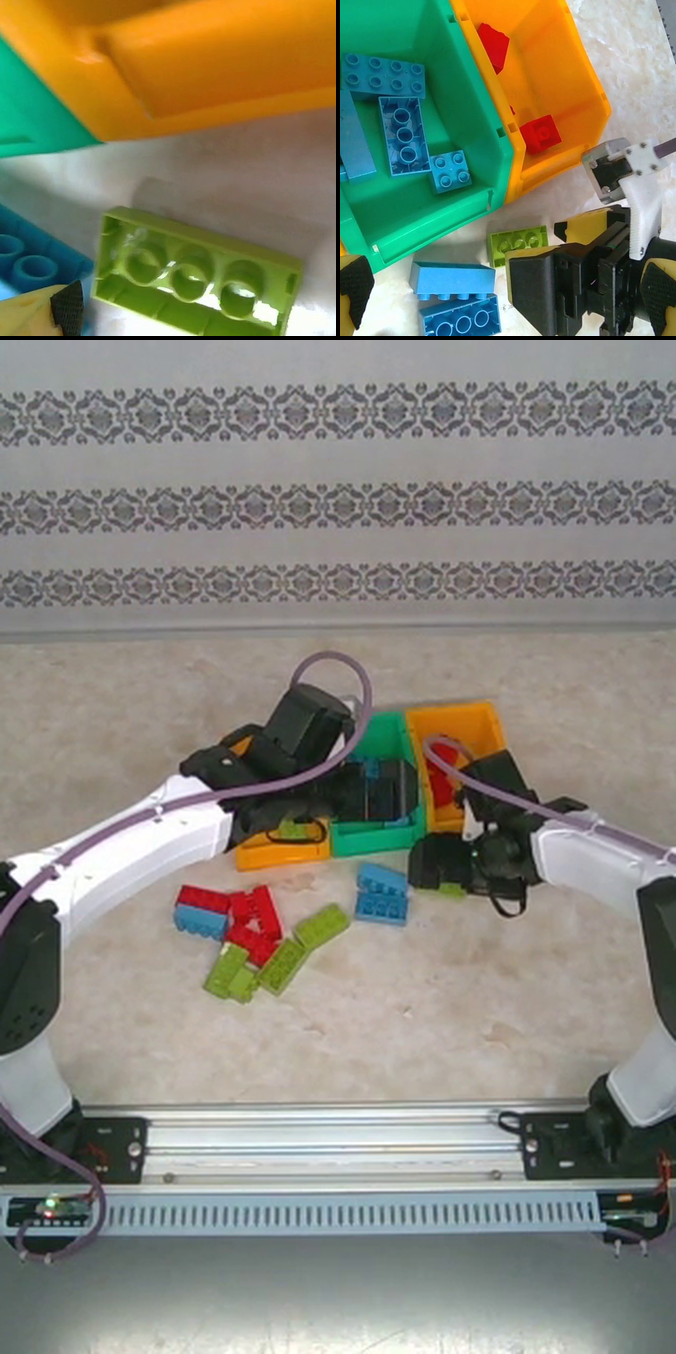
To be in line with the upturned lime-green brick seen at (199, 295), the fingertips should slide 0.003 m left.
